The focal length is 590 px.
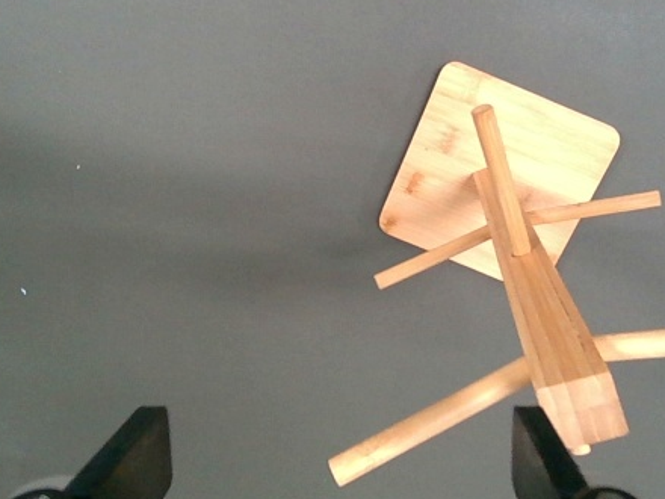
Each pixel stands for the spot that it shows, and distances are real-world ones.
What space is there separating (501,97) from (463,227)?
0.383 feet

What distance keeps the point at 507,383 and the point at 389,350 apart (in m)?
0.36

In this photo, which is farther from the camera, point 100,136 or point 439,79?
point 100,136

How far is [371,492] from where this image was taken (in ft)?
2.07

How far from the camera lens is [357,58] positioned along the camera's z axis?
0.49m

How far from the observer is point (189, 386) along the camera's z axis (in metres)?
0.63

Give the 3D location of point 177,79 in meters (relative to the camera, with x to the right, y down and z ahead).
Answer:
(-0.138, -0.152, 0.524)

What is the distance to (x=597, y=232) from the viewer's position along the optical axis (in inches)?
19.83

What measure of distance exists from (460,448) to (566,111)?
1.141 feet

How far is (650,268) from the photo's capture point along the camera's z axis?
0.51 meters

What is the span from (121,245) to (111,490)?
49.3 cm

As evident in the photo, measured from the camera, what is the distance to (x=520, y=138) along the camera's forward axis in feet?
1.56

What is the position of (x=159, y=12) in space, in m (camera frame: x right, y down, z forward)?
(-0.151, -0.206, 0.508)

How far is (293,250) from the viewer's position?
55.7cm

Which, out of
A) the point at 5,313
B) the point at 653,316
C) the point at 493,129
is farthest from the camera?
the point at 5,313

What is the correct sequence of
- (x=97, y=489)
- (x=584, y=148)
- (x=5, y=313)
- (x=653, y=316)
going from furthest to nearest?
1. (x=5, y=313)
2. (x=653, y=316)
3. (x=584, y=148)
4. (x=97, y=489)

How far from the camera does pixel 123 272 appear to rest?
59.5cm

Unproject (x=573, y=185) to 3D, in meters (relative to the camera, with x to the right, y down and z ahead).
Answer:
(0.205, -0.054, 0.482)

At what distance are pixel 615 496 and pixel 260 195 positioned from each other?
1.532ft

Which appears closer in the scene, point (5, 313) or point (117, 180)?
point (117, 180)

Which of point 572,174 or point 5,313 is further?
point 5,313

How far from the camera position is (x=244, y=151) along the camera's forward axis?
0.54 meters

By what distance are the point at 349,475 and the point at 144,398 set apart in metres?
0.48
